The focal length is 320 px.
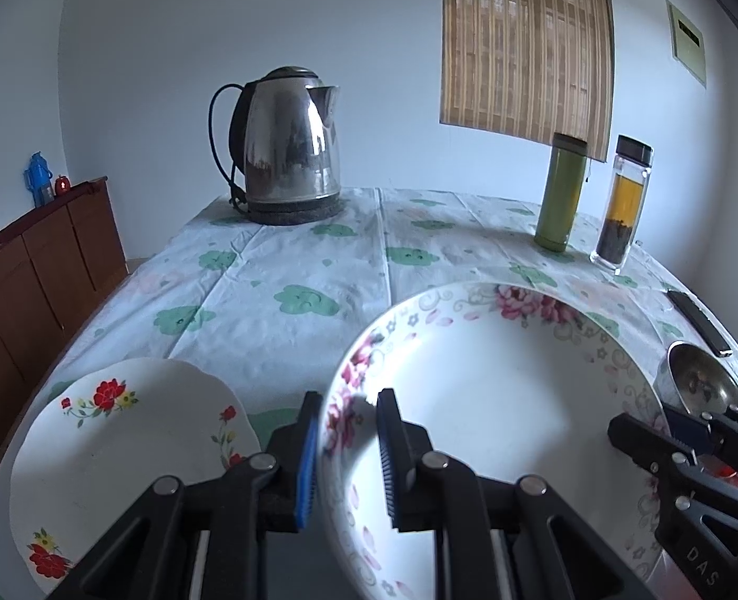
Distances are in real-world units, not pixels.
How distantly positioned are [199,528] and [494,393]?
14.0 centimetres

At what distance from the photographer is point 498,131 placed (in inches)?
60.71

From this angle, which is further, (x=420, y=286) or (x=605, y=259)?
(x=605, y=259)

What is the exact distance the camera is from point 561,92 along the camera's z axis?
135.3 centimetres

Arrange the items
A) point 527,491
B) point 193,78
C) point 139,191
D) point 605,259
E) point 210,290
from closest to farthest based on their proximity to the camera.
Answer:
point 527,491 → point 210,290 → point 605,259 → point 193,78 → point 139,191

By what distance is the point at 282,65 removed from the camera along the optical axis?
1.29m

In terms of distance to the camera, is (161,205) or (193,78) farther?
(161,205)

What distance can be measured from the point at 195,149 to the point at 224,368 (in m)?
1.82

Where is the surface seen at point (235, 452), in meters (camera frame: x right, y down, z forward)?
(-0.067, 0.077, 0.139)

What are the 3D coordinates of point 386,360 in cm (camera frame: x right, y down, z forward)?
(0.8, 2.7, 14.0)

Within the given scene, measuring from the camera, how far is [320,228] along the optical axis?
1.466ft

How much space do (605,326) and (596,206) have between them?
79.63 inches

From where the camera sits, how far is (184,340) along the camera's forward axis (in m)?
0.24

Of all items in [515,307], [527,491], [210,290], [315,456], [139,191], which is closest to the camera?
[527,491]

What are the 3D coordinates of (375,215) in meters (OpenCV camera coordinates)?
(0.012, -0.136, 0.504)

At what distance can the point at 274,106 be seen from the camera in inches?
15.49

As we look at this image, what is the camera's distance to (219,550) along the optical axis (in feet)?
0.14

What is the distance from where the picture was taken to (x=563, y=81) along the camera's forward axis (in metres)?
1.31

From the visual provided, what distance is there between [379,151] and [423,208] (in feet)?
3.98

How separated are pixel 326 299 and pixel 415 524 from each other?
0.25m

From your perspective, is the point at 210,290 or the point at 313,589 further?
the point at 210,290

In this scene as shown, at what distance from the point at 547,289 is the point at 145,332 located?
42.6cm

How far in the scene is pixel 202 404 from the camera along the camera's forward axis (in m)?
0.17
